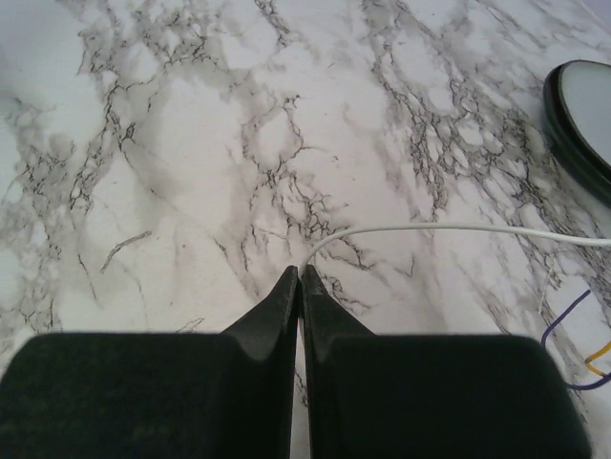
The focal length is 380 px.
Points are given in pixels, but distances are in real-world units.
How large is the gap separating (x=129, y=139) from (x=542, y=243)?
0.931 feet

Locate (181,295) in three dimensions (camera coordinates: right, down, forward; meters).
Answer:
(-0.062, 0.032, 0.186)

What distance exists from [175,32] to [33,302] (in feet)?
0.735

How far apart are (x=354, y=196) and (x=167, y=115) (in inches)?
5.26

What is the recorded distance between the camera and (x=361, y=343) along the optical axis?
33 millimetres

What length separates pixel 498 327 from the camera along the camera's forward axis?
21.7cm

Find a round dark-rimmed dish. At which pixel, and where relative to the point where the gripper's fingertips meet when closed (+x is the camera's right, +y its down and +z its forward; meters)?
(582, 115), offset (0.241, -0.117, 0.167)

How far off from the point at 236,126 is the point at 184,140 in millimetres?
36

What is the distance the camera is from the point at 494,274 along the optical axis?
23.6 centimetres

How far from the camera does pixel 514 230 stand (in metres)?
0.256

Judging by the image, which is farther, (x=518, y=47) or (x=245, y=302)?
(x=518, y=47)

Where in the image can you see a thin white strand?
(449, 227)

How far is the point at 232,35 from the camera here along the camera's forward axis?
30.5 cm

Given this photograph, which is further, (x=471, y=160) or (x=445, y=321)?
(x=471, y=160)

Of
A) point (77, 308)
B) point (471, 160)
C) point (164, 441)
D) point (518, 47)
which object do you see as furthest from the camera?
point (518, 47)

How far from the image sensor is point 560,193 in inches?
11.56

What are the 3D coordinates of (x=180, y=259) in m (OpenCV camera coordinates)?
(-0.066, 0.015, 0.195)

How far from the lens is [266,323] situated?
0.090 m

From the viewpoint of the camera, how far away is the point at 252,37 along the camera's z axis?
31.0 cm
